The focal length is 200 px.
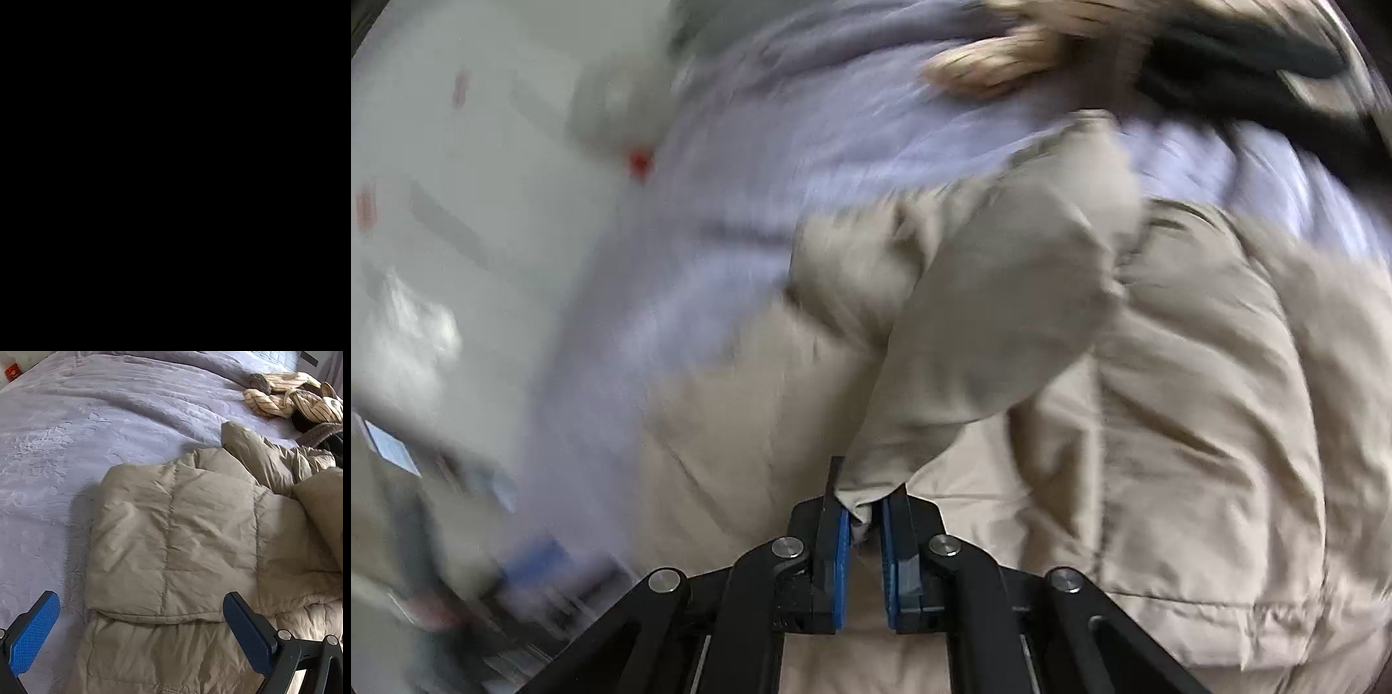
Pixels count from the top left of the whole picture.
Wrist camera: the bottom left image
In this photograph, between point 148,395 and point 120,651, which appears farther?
point 148,395

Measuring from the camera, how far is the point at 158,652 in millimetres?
135

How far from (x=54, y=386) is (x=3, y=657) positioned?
2.257ft

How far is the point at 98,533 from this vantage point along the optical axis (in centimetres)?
18.0

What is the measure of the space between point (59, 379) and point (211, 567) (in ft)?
2.42

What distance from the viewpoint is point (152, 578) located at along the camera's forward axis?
16.5 cm

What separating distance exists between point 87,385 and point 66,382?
4.00 inches

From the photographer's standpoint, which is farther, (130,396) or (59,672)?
(130,396)

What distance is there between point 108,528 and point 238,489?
0.15m

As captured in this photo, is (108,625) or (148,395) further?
(148,395)

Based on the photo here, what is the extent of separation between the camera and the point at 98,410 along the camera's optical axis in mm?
348

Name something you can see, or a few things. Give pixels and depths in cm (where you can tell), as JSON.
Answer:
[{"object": "sleeve", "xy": [339, 503]}, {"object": "purple bedspread", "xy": [27, 471], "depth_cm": 24.5}, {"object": "striped beige garment", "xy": [291, 401]}, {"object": "beige puffer jacket", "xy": [170, 534], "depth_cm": 18.6}]

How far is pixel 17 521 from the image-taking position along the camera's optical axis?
0.20 metres

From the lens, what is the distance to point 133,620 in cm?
14.7

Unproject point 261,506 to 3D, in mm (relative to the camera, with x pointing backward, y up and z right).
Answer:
(-215, 19, 107)

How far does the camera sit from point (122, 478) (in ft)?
0.67

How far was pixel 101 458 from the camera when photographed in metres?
0.27

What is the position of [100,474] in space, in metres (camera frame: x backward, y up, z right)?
(-0.255, 0.068, -0.097)
